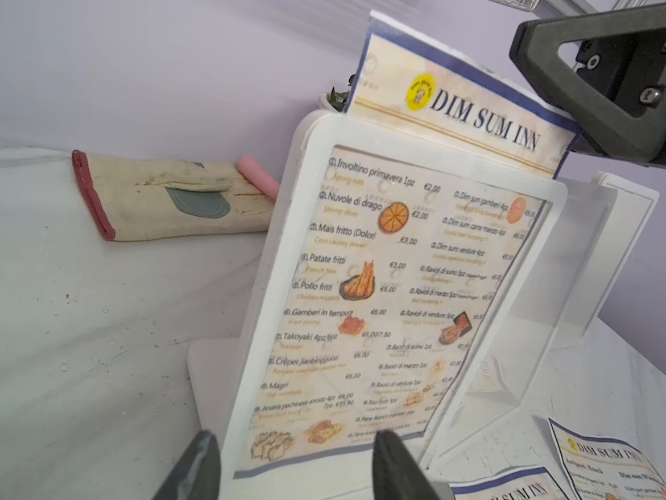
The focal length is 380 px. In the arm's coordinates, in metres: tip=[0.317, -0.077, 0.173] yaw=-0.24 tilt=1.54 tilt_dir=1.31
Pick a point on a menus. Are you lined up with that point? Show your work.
Menus: pixel (422, 89)
Where the gripper would land if it went straight down: below the picture
Offset right in the picture ≈ 0.020 m
Offset up in the picture ≈ 0.094 m
Picture right, in the arm's axes = (cos(yaw), sin(yaw)) = (cos(-0.24), sin(-0.24)) = (0.971, -0.238)
Picture up, in the arm's axes = (-sin(yaw), cos(yaw)) = (0.238, 0.971)
Move = offset right × picture right + offset up × picture up = 0.020 × (0.971, -0.238) + 0.094 × (0.238, 0.971) = (0.042, 0.087) m
Target = tip + move = (0.317, -0.077) + (0.042, 0.087) = (0.359, 0.010) m
Length of the move = √(0.042² + 0.087²) = 0.097 m
Lined up (within 0.02 m)? 0.097 ≥ 0.02, so no
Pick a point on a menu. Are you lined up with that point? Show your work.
Menu: pixel (414, 243)
Where the gripper would land if it went straight down: below the picture
Offset right in the picture ≈ 0.049 m
Offset up in the picture ≈ 0.094 m
Picture right, in the arm's axes = (cos(yaw), sin(yaw)) = (cos(-0.24), sin(-0.24)) = (0.971, -0.238)
Picture up, in the arm's axes = (-sin(yaw), cos(yaw)) = (0.238, 0.971)
Move = offset right × picture right + offset up × picture up = 0.049 × (0.971, -0.238) + 0.094 × (0.238, 0.971) = (0.070, 0.080) m
Target = tip + move = (0.317, -0.077) + (0.070, 0.080) = (0.387, 0.003) m
Length of the move = √(0.070² + 0.080²) = 0.106 m
Lined up (within 0.02 m)? 0.106 ≥ 0.02, so no
